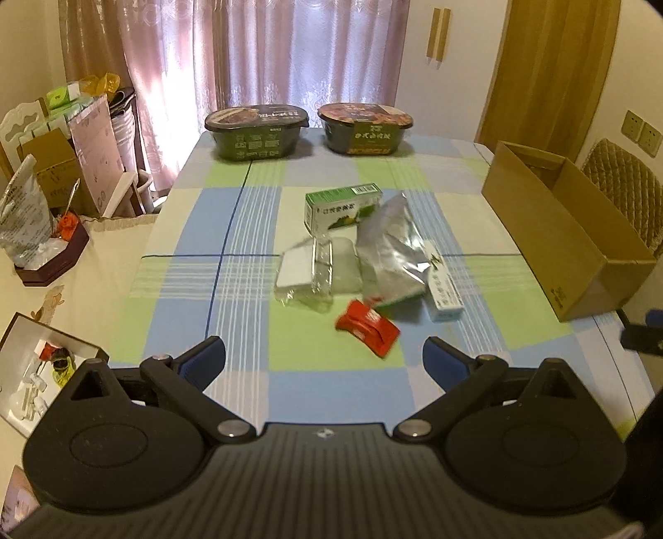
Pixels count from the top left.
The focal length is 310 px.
Q1. Of the table located at <232, 231> and the wooden door located at <551, 70>, which is a longer way from the camera? Tell me briefly.
A1. The wooden door is the more distant one.

Q2. Tell me how far into the scene the red packet located at <367, 327> sits, measured from the camera. Tell me briefly.
A2. I'd say 33.5 cm.

Q3. For a two-finger grasp, how wide is the red packet located at <367, 327>? Tell me briefly.
A3. Close to 3.7 cm.

Q4. Can you estimate how long the red packet located at <367, 327> is? Tell me briefly.
A4. About 6.7 cm, I think.

